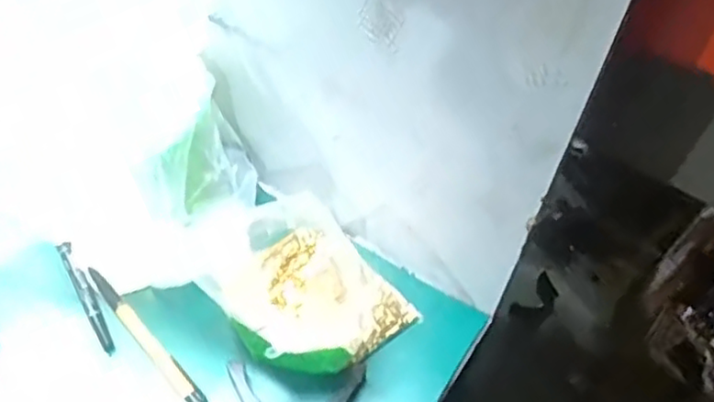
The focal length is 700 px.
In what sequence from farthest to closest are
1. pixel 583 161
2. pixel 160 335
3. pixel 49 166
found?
pixel 583 161, pixel 49 166, pixel 160 335

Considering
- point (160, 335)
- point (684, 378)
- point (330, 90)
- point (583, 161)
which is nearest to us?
point (330, 90)

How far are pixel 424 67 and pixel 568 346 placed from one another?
2.640 feet

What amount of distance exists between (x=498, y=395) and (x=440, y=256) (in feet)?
1.84

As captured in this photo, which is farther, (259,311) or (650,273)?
(650,273)

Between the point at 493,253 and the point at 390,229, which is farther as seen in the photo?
the point at 390,229

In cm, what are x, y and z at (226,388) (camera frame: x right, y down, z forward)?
(-8.9, 12.7, 47.1)

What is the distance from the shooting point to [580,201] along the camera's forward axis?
1.17 m

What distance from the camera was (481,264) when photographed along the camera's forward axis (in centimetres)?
47.7

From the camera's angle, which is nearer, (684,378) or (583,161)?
(684,378)

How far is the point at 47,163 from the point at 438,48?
1.151 ft

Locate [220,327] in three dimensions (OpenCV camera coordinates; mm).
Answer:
(-99, 91, 504)

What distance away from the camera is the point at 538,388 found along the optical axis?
1.01m

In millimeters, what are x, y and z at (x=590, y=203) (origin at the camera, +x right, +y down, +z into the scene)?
(394, 4, 1172)

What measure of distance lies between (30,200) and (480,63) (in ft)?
1.23

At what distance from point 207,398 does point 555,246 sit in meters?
0.77

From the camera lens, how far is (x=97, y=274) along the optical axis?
51.4 cm

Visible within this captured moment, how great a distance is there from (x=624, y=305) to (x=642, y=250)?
0.13 meters

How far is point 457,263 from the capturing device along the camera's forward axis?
491 millimetres

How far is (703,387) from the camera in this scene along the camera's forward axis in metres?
1.04

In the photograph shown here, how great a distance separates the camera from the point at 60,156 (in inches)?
21.88

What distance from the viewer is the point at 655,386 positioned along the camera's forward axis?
1049 mm

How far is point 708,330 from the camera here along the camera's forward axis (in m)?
1.08
